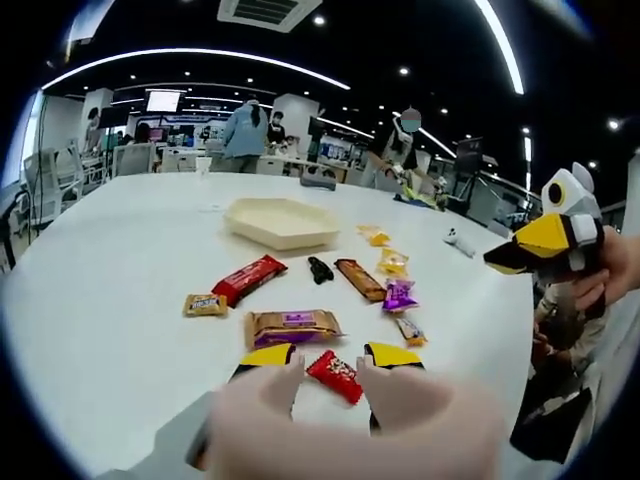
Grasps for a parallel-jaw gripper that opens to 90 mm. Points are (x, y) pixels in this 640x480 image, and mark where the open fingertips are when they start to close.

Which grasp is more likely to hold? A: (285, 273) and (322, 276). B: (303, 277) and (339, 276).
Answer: B

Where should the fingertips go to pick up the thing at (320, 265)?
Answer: [[304, 275], [339, 276]]

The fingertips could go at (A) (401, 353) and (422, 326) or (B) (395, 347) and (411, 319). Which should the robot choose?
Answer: A

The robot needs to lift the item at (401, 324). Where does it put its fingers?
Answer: [[388, 342], [421, 323]]

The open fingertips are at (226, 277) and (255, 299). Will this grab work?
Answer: Yes

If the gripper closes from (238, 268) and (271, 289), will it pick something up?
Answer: Yes

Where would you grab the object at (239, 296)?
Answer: [[221, 273], [264, 302]]

